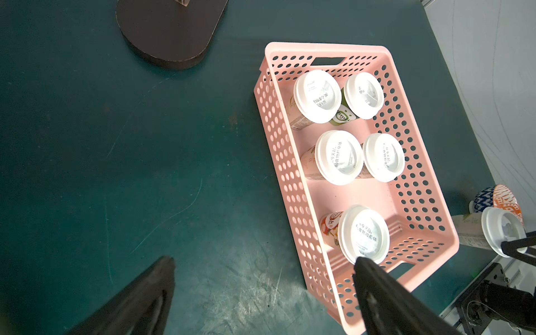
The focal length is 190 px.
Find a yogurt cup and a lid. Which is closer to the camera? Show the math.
Yogurt cup: pixel (332, 161), depth ≈ 26.5 cm
Lid: pixel (363, 92), depth ≈ 29.5 cm
Depths: 26.5 < 29.5
Closer: yogurt cup
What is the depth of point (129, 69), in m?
0.251
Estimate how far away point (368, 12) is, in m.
0.475
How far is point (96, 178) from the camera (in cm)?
21.6
